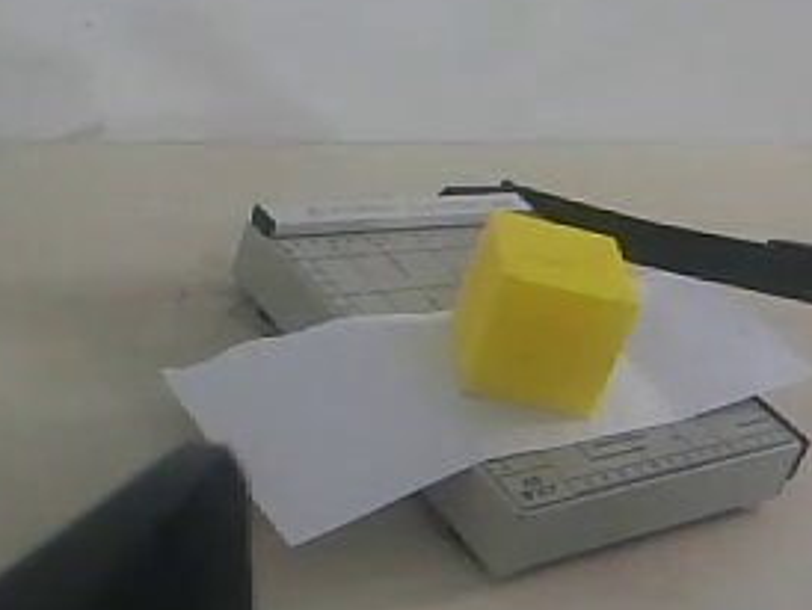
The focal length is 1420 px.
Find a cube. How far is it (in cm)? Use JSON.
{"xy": [549, 288], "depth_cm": 59.2}
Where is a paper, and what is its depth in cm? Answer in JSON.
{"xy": [345, 419], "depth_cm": 57.4}
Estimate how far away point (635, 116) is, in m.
1.035
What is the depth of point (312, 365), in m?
0.595
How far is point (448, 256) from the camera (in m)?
0.713
